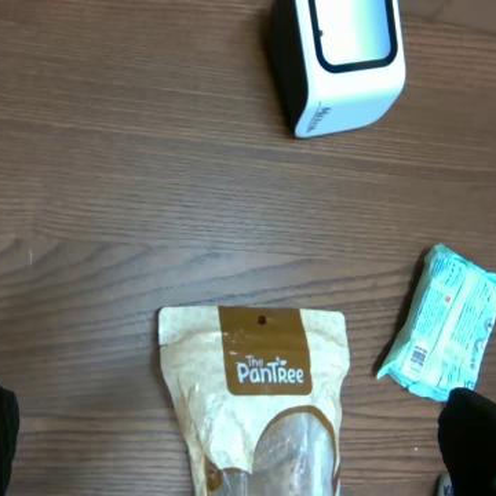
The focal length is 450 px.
Q1. For someone opposite the camera, to bring the white barcode scanner closer to the tan snack pouch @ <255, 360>, should I say move it to your right or left?
A1. Right.

Q2. For a loop over y counting up from 0 in top-left-origin pixel coordinates, which is reached first, the white barcode scanner or the teal packet @ <436, 356>?
A2. The white barcode scanner.

Q3. If this photo were flipped left-to-right, on which side would the white barcode scanner appear, right or left?
A3. Left.

Q4. Rejecting the object shown higher in the frame, which of the white barcode scanner or the teal packet @ <436, 356> would be chosen?
A4. The teal packet.

Q5. Hooking the teal packet @ <436, 356> and towing it leftward across the picture would take it which way, away from the centre or toward the centre?
A5. Toward the centre.

Q6. To keep a tool well away from the teal packet @ <436, 356>, on which side of the tan snack pouch should it wait, left or right in the image?
A6. Left.

